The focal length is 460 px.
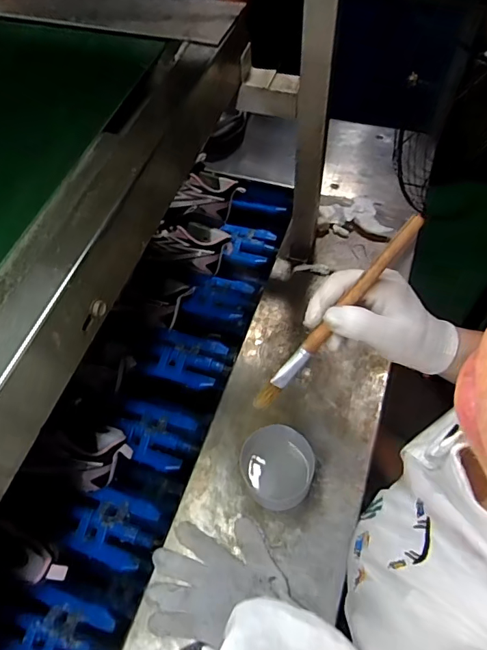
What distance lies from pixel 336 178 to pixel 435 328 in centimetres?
65.9

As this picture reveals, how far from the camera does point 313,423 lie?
2.267 feet

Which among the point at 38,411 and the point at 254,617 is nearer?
the point at 254,617

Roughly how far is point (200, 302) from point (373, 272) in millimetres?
545

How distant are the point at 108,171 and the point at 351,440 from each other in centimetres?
48.5

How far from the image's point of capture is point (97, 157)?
436 mm

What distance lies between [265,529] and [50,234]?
0.456 m

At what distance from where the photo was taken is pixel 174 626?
0.558m

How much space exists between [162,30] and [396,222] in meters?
0.535

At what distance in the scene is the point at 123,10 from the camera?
0.579 m

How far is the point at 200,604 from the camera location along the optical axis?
22.26 inches

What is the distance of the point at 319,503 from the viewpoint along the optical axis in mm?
627

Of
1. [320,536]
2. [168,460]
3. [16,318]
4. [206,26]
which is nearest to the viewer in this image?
[16,318]

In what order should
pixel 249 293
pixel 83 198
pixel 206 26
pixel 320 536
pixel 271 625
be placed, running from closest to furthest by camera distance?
1. pixel 271 625
2. pixel 83 198
3. pixel 206 26
4. pixel 320 536
5. pixel 249 293

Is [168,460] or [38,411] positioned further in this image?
[168,460]

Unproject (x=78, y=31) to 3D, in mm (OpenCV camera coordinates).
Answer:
(-204, -363, 563)

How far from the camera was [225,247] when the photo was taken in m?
0.899

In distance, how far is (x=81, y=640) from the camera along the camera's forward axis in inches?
23.28

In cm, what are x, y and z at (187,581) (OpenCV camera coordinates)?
(-7.2, 32.8, 58.4)

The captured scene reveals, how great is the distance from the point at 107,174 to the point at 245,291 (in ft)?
1.586

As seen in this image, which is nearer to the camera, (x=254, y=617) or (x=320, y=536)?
(x=254, y=617)

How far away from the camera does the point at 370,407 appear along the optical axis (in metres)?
0.689

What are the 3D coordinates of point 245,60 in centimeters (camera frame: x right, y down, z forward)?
(0.2, -35.5, 61.3)
